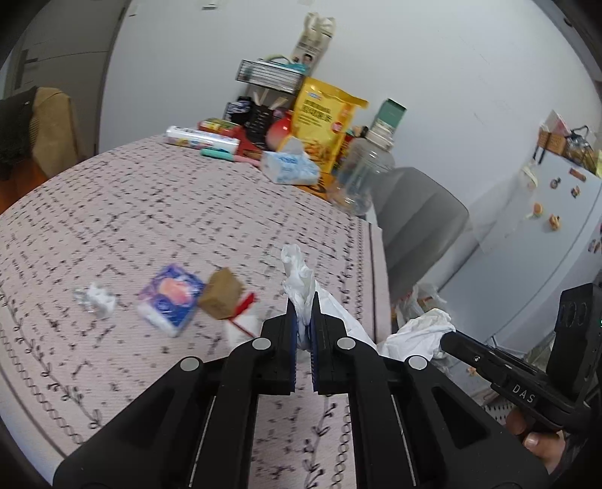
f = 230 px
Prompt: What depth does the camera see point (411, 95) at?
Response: 73.9 cm or so.

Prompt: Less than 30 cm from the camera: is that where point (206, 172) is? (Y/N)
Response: N

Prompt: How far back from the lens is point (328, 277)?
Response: Approximately 35.3 cm.

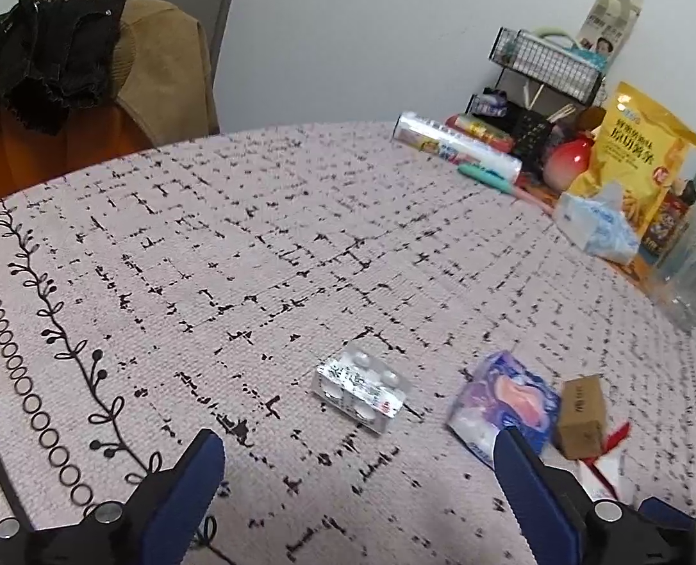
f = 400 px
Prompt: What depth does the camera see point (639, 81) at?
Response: 67.8 cm or so.

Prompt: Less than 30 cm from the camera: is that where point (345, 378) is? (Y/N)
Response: Y

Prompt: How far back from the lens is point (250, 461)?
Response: Approximately 15.5 cm.

